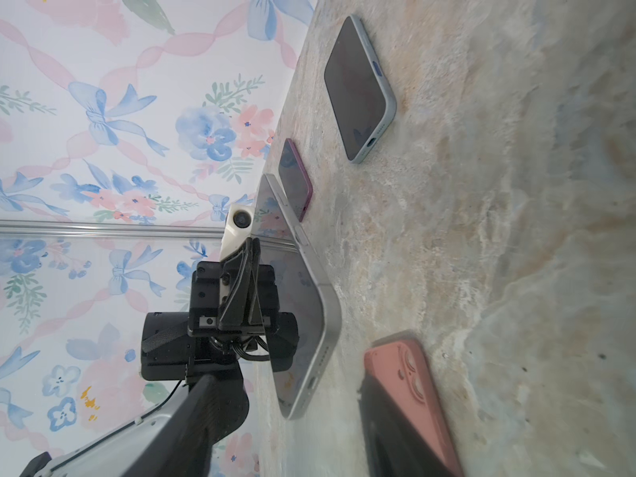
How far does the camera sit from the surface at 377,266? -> About 270 millimeters
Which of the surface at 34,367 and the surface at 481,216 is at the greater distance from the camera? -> The surface at 34,367
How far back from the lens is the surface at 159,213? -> About 795 millimeters
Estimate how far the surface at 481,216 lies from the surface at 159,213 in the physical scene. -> About 865 millimeters
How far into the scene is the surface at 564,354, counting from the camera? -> About 144 millimeters
